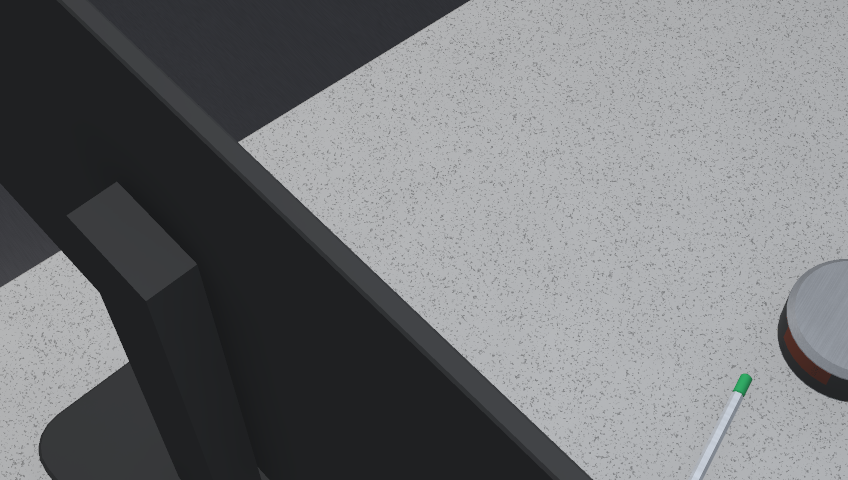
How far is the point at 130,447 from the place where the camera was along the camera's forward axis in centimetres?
77.5

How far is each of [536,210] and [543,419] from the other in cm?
15.1

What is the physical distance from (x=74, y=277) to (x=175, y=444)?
0.202 meters

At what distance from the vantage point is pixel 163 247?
529 mm

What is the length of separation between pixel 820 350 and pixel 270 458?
1.092 feet

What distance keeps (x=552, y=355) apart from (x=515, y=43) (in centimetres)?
25.4

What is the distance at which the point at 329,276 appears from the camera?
0.405 m

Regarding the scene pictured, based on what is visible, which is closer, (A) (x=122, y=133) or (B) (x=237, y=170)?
(B) (x=237, y=170)

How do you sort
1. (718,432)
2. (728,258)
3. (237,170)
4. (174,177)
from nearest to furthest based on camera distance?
(237,170) < (174,177) < (718,432) < (728,258)

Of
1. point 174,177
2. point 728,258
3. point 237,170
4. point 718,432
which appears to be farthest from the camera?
point 728,258

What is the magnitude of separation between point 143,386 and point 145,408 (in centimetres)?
13.7

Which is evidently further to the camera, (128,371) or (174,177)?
(128,371)

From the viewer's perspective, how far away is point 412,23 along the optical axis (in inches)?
77.34

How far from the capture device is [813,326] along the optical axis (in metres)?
0.784

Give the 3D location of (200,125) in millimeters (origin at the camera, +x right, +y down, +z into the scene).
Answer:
(-72, -37, 426)

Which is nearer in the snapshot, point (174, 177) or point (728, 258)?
point (174, 177)

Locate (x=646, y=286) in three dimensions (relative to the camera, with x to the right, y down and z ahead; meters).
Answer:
(0.141, 0.030, 0.841)

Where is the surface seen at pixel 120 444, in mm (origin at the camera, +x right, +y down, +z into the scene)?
(-178, 120, 776)

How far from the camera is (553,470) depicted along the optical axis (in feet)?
1.180

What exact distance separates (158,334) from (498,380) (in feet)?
1.027

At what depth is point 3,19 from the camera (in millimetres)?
538

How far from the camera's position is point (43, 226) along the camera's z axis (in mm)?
775

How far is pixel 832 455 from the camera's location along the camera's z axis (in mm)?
777
